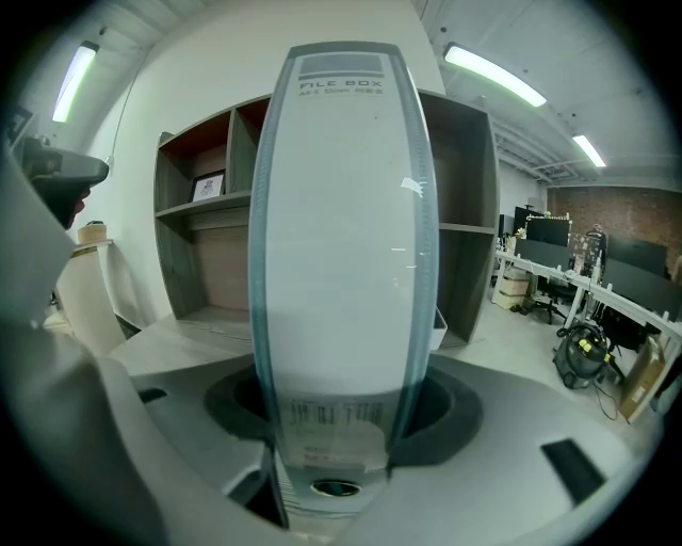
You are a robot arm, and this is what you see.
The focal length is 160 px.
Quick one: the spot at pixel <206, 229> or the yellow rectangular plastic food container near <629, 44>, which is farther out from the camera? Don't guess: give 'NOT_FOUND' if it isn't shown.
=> NOT_FOUND
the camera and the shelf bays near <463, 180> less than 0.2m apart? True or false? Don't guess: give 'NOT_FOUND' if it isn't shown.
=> false
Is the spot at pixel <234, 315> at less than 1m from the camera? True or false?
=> true
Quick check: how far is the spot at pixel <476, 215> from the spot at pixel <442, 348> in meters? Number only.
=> 0.324
